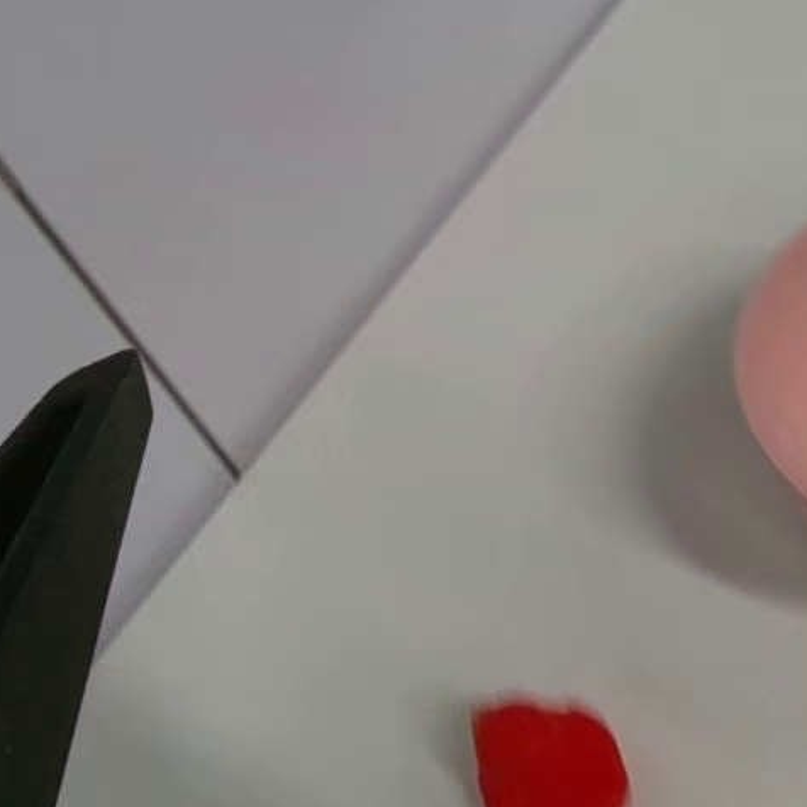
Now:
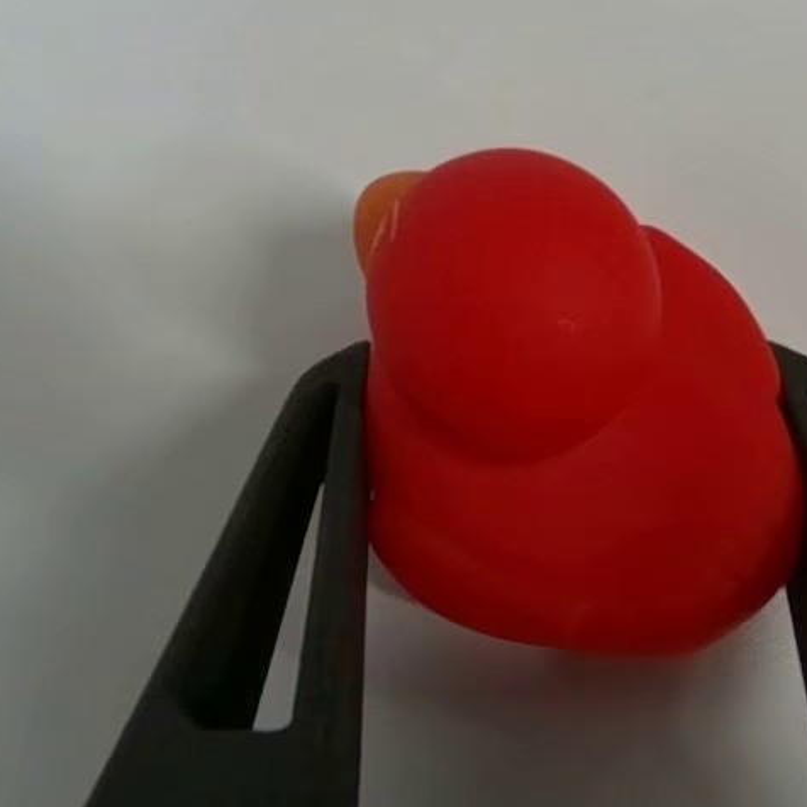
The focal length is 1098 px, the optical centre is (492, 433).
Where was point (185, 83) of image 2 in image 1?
[431, 642]
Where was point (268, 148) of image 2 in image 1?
[462, 665]
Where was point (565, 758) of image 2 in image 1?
out of view
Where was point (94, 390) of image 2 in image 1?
[407, 762]
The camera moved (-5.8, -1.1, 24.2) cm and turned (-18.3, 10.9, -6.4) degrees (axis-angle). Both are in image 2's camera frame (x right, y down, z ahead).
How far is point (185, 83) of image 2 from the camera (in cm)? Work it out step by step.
Same point in image 1: (431, 642)
Lens distortion: small
With the camera's turn undone = (431, 642) rotated by (18.3, -10.9, 6.4) degrees = (213, 268)
Parallax in y = 268 - 83 = 185 px
Pixels from centre = 268 - 433 = -165 px
Depth = (focal length · move down - pixels from centre · move ahead) / parallax = (1098 · (-1.1) - (-165) · 24.2) / 185 = (-1207.8 - (-3993)) / 185 = 2785.2 / 185 = 15.1 cm
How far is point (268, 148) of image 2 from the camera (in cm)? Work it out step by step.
Same point in image 1: (462, 665)
Lens distortion: small
With the camera's turn undone = (462, 665) rotated by (18.3, -10.9, 6.4) degrees = (244, 295)
Parallax in y = 295 - 148 = 147 px
Pixels from centre = 295 - 433 = -138 px
Depth = (focal length · move down - pixels from centre · move ahead) / parallax = (1098 · (-1.1) - (-138) · 24.2) / 147 = (-1207.8 - (-3339.6)) / 147 = 2131.8 / 147 = 14.5 cm
